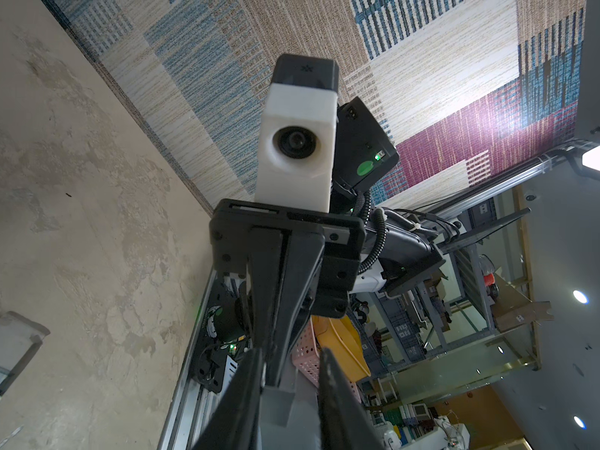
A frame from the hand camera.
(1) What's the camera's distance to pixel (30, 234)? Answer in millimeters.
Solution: 261 millimeters
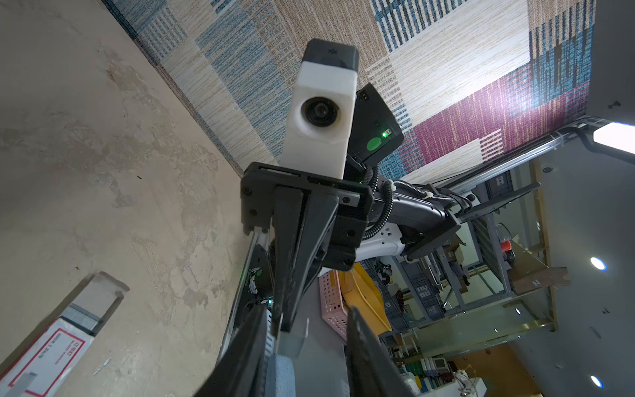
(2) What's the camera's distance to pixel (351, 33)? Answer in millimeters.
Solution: 528 millimeters
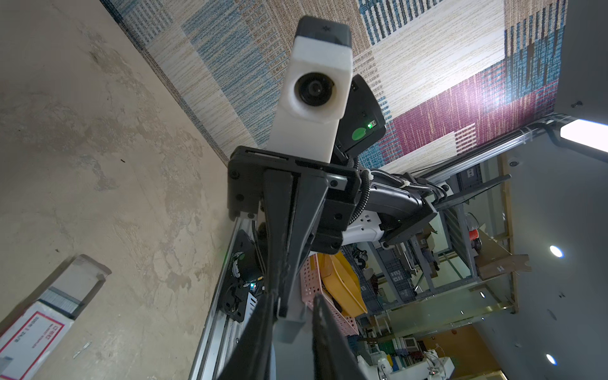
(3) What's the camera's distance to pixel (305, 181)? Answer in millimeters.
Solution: 142 millimeters
